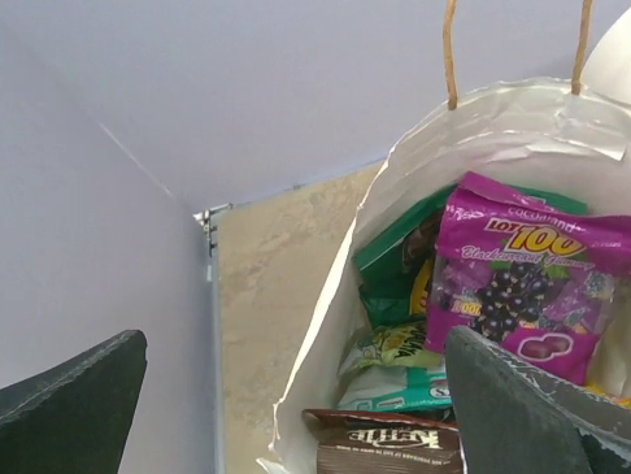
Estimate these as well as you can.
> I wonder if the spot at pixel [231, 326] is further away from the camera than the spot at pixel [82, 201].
yep
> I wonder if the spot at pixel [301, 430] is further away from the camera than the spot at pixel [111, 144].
nope
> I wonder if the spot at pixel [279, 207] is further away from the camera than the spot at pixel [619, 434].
yep
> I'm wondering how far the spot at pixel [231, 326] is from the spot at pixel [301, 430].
35.4 cm
